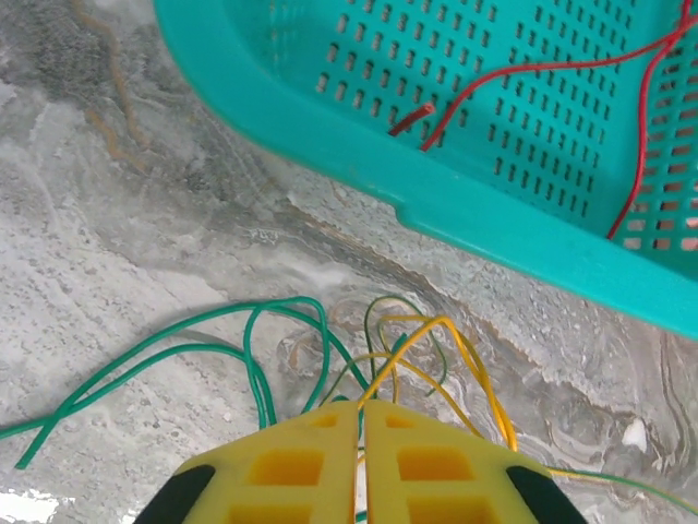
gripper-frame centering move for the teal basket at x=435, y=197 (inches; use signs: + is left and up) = [-0.6, 1.8]
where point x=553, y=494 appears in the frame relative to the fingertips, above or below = below
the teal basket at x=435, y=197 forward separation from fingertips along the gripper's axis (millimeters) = 21
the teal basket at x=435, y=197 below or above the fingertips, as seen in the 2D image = above
